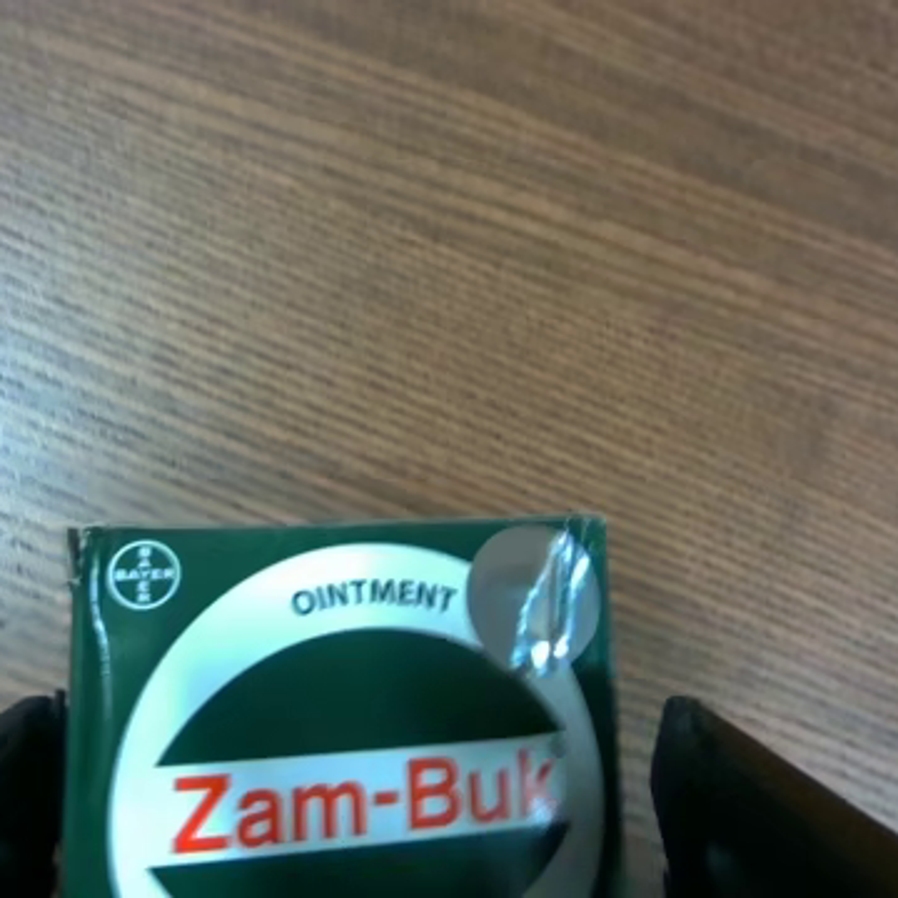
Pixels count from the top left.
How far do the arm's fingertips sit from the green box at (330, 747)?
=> From the end effector fingertips to the green box at (330, 747) it is 9 millimetres.
